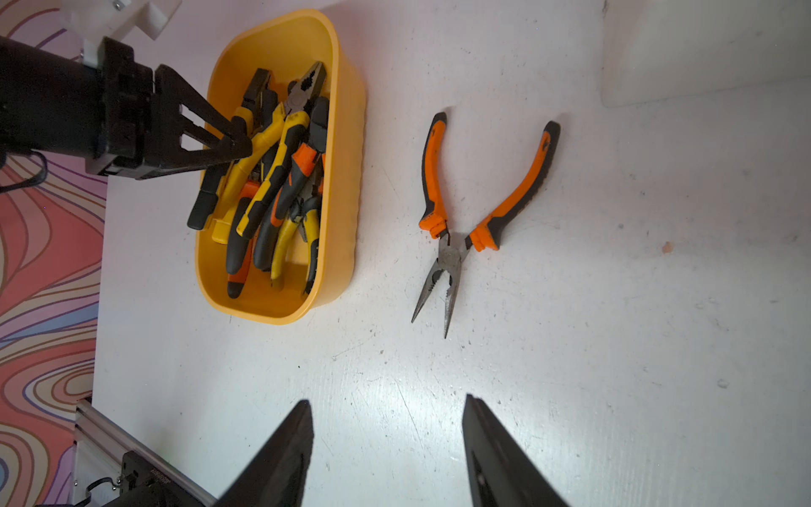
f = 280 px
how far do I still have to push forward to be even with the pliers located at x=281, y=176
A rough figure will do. Around 20 centimetres.
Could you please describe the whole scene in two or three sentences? A white work surface is seen from above, with a yellow container full of hand tools on the left and an open pair of orange and black needle-nose pliers lying beside it. A black robotic gripper reaches in over the container from the upper left, and two dark gripper fingers show at the bottom edge. A colourful swirling pattern is visible beyond the surface on the far left.
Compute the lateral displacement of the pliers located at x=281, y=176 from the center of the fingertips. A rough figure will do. Left by 11 centimetres.
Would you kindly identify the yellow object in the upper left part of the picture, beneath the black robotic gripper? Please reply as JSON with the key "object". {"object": "plastic bin"}
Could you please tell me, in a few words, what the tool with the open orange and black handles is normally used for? Gripping, bending and cutting wire
